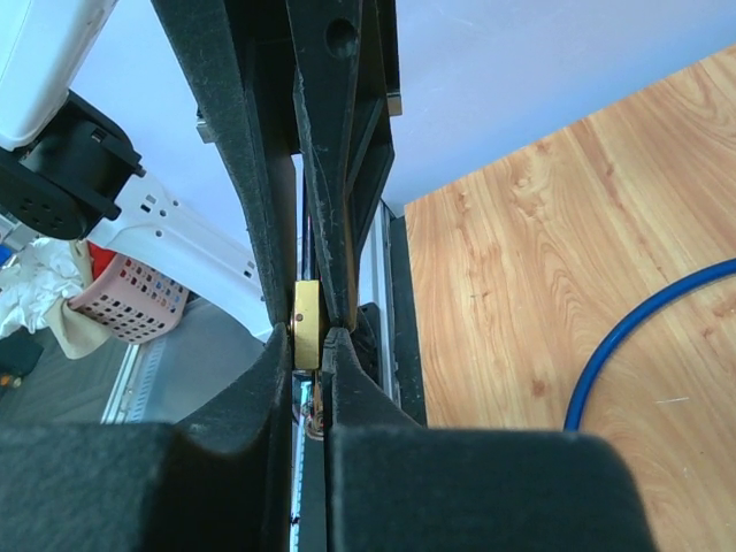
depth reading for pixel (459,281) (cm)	60
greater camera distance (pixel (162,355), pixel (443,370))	pixel (162,355)
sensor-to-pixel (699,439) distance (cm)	38
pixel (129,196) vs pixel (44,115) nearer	pixel (44,115)
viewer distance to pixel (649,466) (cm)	39
